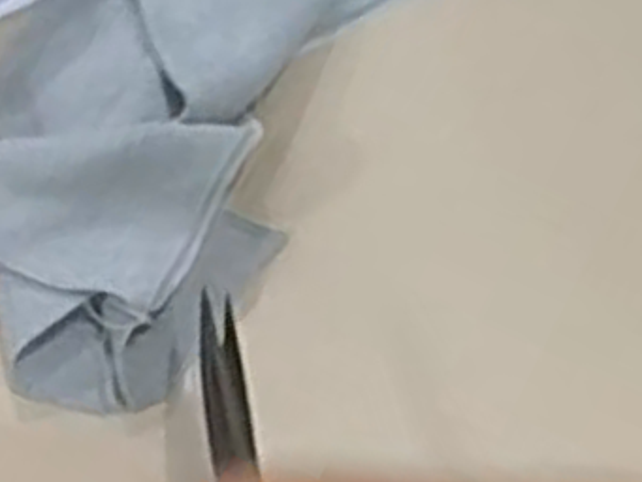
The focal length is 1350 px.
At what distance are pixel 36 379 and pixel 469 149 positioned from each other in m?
0.230

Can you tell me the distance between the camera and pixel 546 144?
2.139 feet

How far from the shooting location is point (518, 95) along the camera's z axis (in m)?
0.656

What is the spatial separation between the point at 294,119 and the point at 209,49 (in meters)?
0.053

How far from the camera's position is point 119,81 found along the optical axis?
58.3 cm

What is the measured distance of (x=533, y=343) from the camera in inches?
23.82

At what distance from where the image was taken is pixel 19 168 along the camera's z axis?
0.543 metres

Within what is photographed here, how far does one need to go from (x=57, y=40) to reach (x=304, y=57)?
0.371 ft

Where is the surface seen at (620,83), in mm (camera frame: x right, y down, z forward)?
(142, -75, 668)

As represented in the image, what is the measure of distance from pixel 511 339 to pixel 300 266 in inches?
3.98

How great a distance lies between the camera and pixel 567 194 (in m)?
0.644

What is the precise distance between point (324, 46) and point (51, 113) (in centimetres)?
12.8

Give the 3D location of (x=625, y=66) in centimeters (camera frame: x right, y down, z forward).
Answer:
(14.6, -8.4, 67.2)

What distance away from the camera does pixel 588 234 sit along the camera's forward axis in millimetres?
640

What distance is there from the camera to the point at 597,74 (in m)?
0.667

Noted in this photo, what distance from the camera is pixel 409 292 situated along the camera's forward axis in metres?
0.594

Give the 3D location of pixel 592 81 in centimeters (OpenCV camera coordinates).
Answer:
(12.9, -7.6, 66.5)
